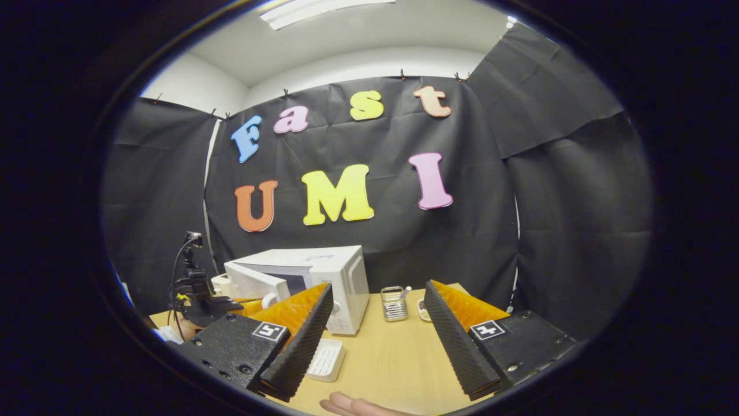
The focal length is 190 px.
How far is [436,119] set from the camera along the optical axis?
2.812 feet

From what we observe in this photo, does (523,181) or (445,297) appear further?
(523,181)

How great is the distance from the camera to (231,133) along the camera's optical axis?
2.912 feet

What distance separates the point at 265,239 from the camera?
87.1 centimetres

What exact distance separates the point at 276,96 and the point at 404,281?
5.423 ft

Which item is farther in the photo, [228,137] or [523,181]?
[228,137]

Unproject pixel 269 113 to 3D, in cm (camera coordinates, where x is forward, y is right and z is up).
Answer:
(93.7, -68.3, 74.8)

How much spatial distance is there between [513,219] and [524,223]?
0.078m

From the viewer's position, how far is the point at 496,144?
2.582ft

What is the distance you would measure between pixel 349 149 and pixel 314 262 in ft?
2.193

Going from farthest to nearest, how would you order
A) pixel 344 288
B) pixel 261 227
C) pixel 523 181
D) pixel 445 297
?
pixel 261 227 → pixel 523 181 → pixel 344 288 → pixel 445 297

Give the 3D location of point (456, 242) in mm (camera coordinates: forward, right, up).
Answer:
(795, 398, -164)

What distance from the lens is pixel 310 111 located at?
0.942m

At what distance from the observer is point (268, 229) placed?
88.0 centimetres

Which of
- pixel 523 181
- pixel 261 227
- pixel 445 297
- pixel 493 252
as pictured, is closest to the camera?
pixel 445 297

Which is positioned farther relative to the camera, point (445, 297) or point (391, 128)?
point (391, 128)

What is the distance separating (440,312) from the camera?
0.325 ft

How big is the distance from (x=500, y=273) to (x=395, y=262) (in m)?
0.569

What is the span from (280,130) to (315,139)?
27.4cm

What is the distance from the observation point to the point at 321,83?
1.003 m

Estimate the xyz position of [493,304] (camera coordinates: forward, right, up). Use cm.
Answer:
(73.6, 67.6, -57.6)

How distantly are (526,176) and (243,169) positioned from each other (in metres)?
1.513

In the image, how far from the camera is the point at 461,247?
79.0 centimetres
